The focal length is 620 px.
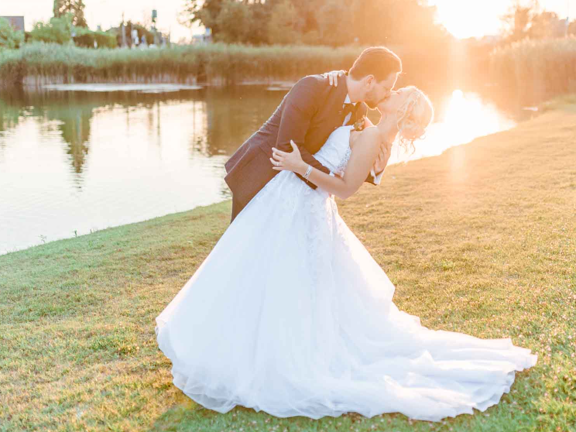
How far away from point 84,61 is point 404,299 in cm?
3943

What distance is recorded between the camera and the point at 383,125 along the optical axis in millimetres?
3651

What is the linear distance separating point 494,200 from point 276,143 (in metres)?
5.88

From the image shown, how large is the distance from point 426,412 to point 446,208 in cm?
554

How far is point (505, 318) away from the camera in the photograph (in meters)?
4.75

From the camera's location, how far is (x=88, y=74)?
4127 centimetres

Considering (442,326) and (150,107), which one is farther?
(150,107)

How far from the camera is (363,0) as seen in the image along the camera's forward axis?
58.4 m

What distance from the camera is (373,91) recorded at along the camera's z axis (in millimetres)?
3634

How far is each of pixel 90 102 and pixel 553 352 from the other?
29.0 metres

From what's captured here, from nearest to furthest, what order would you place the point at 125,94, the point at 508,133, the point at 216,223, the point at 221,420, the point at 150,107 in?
the point at 221,420 → the point at 216,223 → the point at 508,133 → the point at 150,107 → the point at 125,94

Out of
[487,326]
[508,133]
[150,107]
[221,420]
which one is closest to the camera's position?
[221,420]

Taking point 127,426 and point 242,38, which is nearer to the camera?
point 127,426

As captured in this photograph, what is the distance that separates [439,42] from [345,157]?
47.1 meters

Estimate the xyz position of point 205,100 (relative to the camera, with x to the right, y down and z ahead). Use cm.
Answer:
(-420, -587, 3150)

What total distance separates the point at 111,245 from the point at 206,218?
5.33 ft

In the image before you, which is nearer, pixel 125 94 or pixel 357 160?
pixel 357 160

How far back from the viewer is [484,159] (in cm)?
1230

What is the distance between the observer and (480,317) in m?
4.88

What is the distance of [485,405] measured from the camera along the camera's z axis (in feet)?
11.2

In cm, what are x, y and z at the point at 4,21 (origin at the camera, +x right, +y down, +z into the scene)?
(-2126, -1459, 4678)

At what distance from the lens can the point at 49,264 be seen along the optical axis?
7187 millimetres

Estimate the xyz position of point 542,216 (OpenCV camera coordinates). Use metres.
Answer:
(3.16, 0.01, 7.54)
